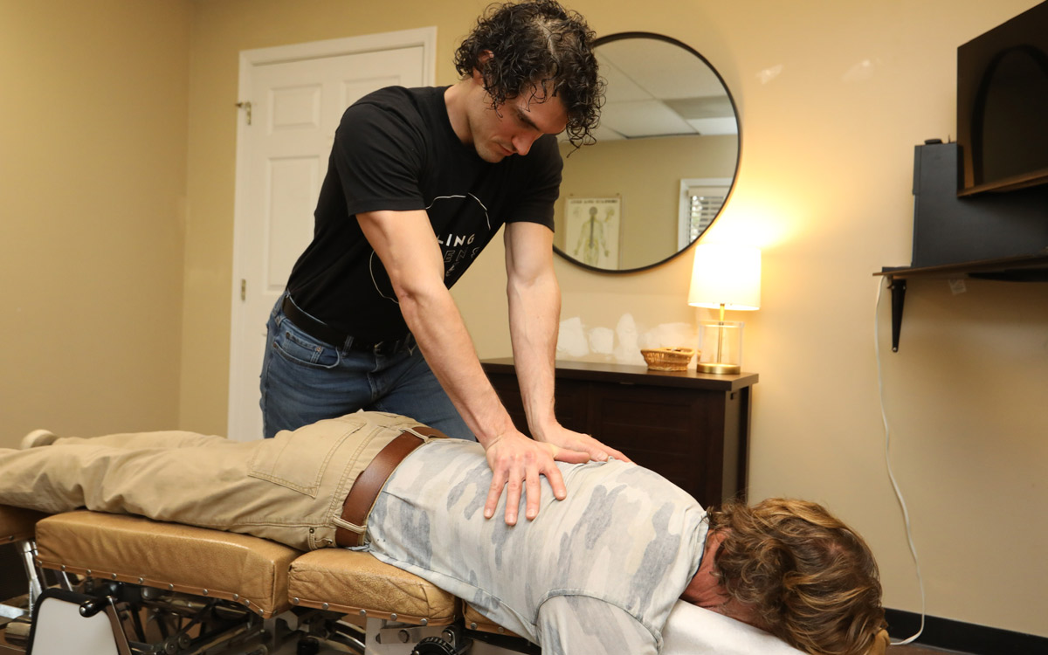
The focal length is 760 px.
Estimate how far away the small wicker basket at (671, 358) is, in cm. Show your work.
Opposite edges: (640, 352), (695, 352)
Real size ≈ 18.0 cm
Size in pixels = 695 - 640 = 55 px
Depth = focal length × real size / size in pixels = 760 × 18.0 / 55 = 248.7 cm
